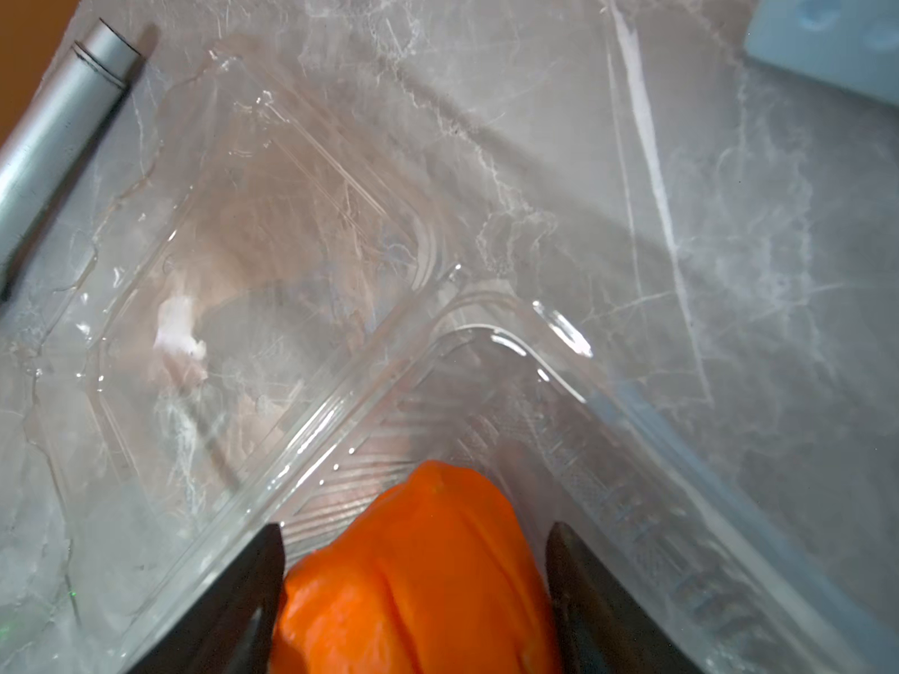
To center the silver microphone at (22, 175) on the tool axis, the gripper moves 266 mm to the left and 62 mm up.
